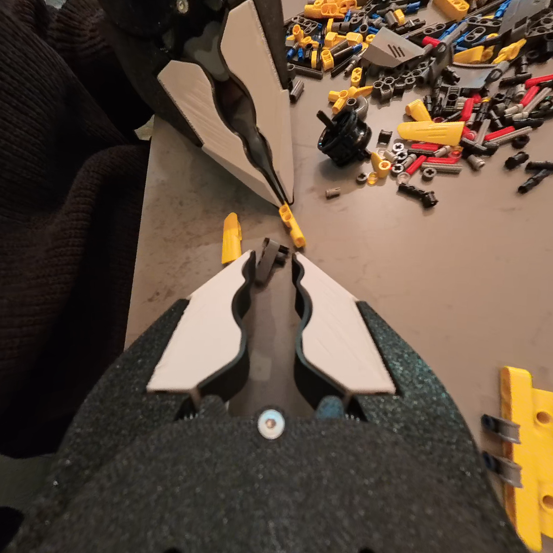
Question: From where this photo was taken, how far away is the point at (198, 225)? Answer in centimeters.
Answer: approx. 18.9 cm

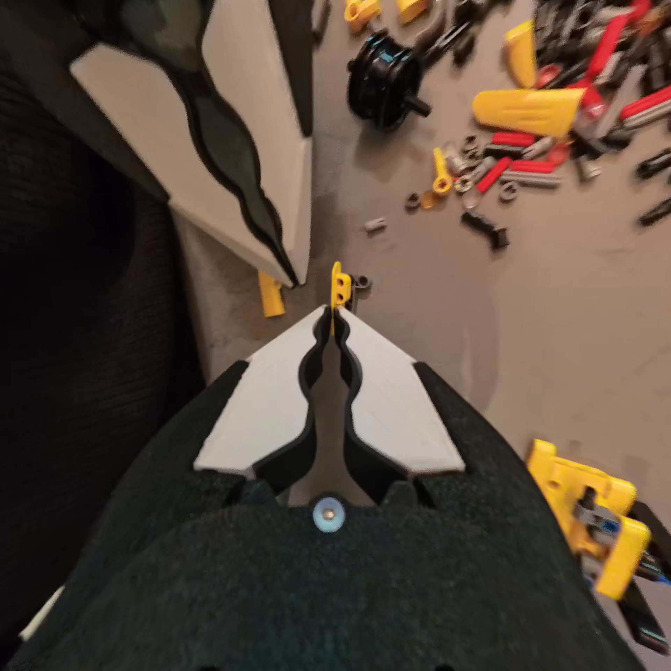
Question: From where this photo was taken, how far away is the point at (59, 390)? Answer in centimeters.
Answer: approx. 15.4 cm

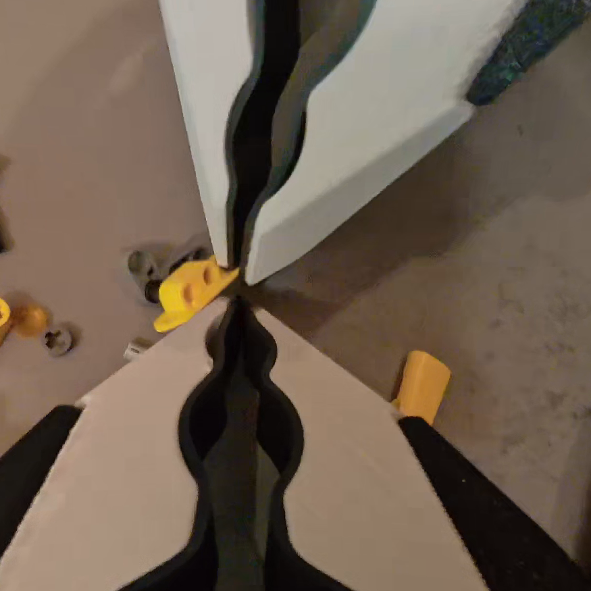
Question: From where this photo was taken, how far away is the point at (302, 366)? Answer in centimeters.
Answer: approx. 10.8 cm

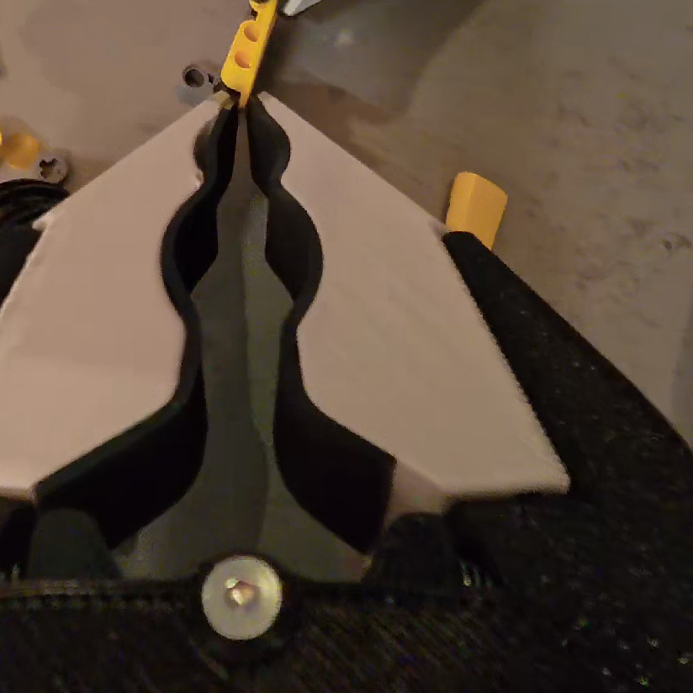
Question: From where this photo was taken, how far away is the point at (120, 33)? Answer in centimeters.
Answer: approx. 14.7 cm

